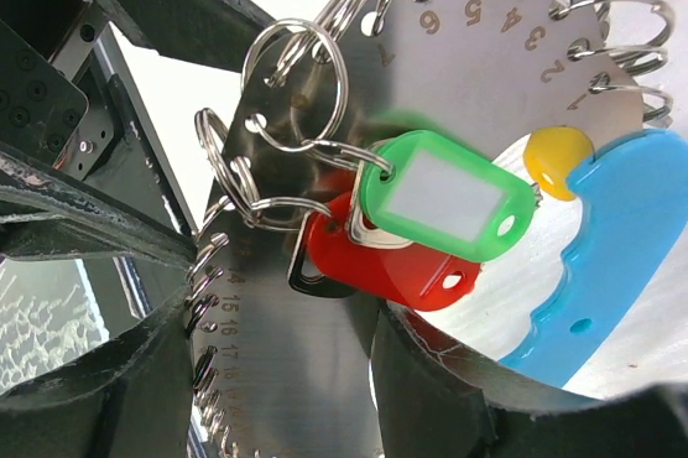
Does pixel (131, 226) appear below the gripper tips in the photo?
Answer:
Nope.
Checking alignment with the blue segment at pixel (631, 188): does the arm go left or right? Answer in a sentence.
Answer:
To bring the tool in line with the blue segment at pixel (631, 188), nudge it right.
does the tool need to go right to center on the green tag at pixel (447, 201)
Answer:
Yep
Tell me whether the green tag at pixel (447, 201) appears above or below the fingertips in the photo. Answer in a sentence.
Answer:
The green tag at pixel (447, 201) appears above the fingertips in the photo.
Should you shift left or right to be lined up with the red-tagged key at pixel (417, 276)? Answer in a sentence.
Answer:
Relative to the gripper, the red-tagged key at pixel (417, 276) is on the right.
